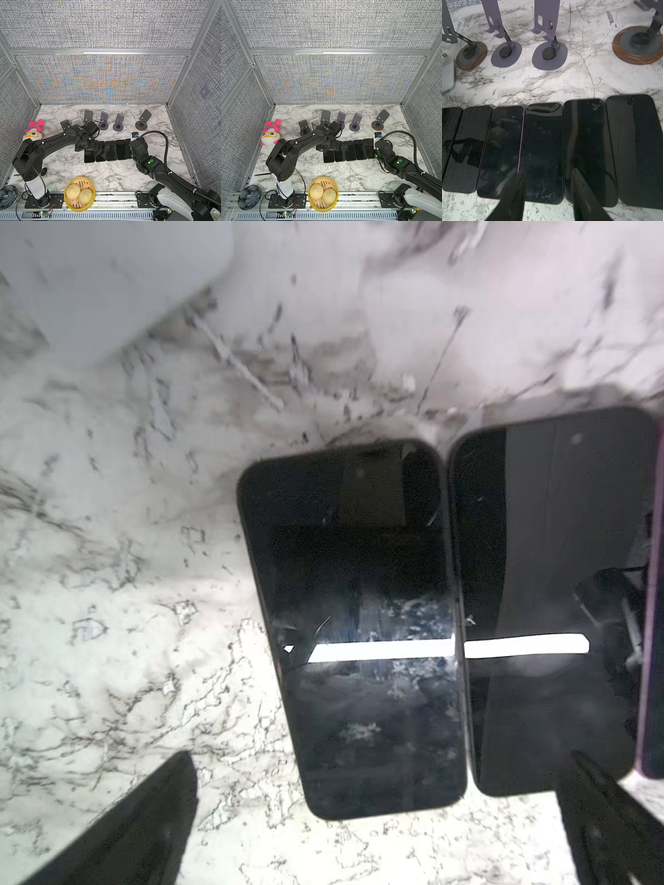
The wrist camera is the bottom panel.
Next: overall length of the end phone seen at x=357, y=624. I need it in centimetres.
14.5
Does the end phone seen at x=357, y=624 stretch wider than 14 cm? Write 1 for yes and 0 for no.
0
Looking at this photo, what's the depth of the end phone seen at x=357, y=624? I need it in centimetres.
14.0
